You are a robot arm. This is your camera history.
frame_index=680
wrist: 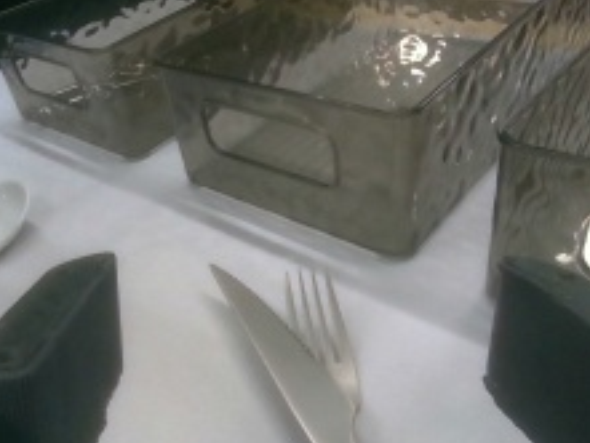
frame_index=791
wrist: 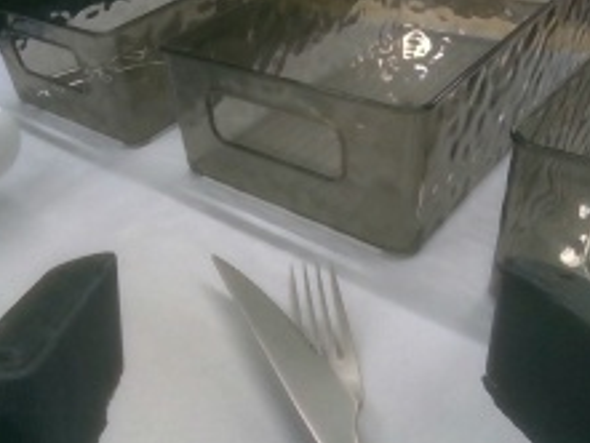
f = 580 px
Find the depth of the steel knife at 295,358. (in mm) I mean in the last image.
The depth is 217 millimeters.

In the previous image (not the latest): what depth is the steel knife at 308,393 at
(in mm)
Close to 209 millimeters.

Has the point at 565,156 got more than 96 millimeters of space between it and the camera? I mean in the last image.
yes

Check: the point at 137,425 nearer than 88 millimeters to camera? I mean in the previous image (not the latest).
no

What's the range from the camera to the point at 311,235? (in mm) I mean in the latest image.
It's 292 millimeters away.

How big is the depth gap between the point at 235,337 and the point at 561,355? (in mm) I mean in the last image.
Estimated 160 millimeters.

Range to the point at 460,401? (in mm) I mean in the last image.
Roughly 212 millimeters from the viewpoint.

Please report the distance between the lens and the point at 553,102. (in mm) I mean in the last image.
Its depth is about 228 millimeters.

